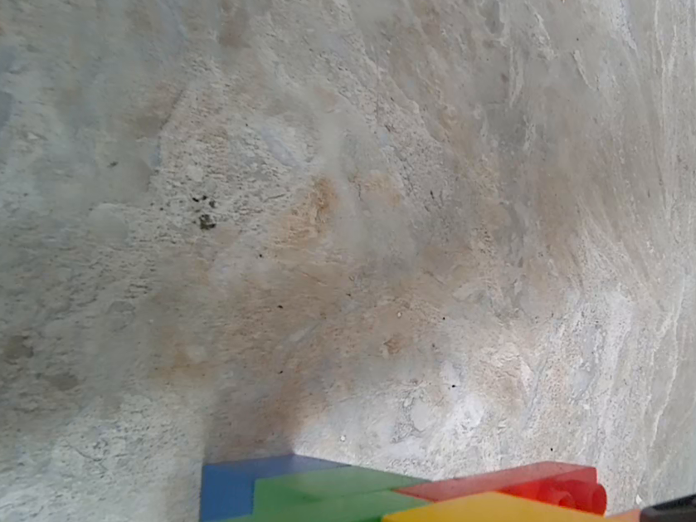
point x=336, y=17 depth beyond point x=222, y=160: 3.1cm
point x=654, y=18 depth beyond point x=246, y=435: 19.5cm
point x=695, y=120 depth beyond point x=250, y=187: 20.8cm
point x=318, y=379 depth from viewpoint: 20.9cm
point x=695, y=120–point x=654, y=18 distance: 8.9cm
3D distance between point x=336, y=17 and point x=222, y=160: 7.6cm
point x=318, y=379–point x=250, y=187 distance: 6.7cm
